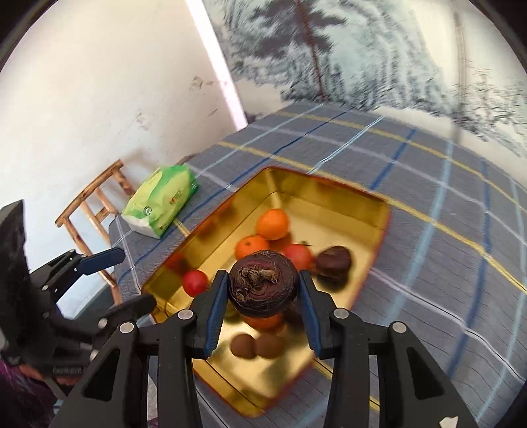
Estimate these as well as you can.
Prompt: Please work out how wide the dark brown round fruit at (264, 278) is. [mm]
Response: approximately 41 millimetres

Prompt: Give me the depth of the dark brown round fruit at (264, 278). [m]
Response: approximately 0.108 metres

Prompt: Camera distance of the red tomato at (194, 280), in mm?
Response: approximately 206 millimetres

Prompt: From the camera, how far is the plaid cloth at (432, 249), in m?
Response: approximately 0.179 metres

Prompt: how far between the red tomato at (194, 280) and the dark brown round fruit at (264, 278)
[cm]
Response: approximately 12.7 centimetres

